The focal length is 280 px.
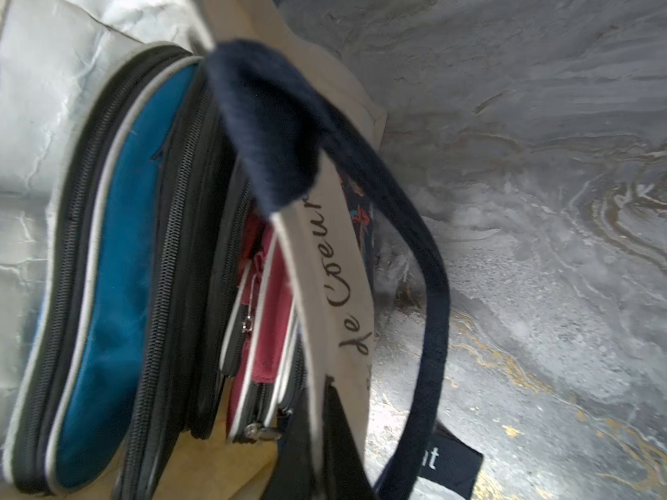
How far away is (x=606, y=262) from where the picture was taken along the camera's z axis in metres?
0.202

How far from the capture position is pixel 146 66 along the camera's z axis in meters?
0.129

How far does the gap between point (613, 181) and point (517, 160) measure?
0.198ft

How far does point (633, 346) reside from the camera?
0.193 m

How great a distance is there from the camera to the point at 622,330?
196mm

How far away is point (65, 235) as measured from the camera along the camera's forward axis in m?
0.119

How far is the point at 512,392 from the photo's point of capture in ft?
0.739

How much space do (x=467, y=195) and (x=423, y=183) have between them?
41mm

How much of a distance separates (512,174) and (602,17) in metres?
0.117

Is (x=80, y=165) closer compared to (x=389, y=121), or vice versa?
(x=80, y=165)

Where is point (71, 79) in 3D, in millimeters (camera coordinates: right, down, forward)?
(-149, -90, 153)

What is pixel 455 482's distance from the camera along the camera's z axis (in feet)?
0.792

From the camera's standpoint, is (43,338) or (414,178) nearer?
(43,338)

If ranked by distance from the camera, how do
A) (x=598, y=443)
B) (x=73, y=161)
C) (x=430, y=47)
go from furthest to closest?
(x=430, y=47)
(x=598, y=443)
(x=73, y=161)

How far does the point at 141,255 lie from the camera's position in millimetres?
133

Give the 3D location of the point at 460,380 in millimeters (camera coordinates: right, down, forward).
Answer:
(108, 104, 244)

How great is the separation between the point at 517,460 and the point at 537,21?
1.072 ft
